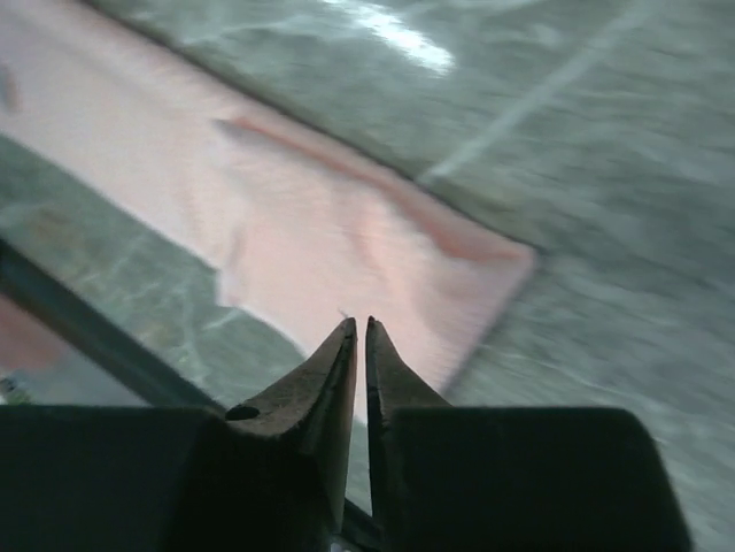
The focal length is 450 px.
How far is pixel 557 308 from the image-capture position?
18.6 centimetres

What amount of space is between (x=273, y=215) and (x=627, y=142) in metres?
0.160

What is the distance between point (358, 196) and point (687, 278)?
12.8 centimetres

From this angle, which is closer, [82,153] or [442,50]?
[442,50]

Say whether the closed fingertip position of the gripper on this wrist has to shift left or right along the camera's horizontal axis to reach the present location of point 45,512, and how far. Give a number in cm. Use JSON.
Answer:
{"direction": "left", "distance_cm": 1.7}

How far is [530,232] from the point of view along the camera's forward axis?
0.172 metres

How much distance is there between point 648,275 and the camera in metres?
0.160

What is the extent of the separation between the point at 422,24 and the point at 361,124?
45 millimetres

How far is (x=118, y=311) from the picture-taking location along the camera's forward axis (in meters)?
0.405

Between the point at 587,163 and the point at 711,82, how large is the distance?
1.48 inches

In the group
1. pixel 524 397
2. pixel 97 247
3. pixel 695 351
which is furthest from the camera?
pixel 97 247

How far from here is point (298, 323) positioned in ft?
0.906

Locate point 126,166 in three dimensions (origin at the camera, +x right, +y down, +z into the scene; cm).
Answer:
(-14.7, -6.3, 26.4)

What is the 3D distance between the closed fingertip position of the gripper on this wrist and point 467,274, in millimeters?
66

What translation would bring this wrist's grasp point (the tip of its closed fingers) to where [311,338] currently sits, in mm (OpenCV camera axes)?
(-34, 21, 128)

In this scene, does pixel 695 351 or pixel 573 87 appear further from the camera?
pixel 695 351

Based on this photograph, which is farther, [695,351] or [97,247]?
[97,247]

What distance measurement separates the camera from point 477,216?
0.587ft

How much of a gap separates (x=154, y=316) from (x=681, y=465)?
0.371m

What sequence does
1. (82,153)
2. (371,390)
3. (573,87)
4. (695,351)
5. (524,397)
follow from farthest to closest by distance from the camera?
(82,153), (524,397), (695,351), (573,87), (371,390)

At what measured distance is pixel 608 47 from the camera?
0.127m

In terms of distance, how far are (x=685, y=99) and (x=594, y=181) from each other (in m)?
0.033

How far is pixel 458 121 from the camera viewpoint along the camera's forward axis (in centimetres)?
16.0

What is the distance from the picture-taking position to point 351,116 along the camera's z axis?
17.9 centimetres

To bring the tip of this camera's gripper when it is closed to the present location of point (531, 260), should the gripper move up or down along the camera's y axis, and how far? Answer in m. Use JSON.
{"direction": "up", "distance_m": 0.024}

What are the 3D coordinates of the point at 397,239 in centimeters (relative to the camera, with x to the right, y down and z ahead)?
(0.9, -1.5, 20.0)

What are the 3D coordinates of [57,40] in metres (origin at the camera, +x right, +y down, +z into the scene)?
(-0.165, -0.120, 0.230)
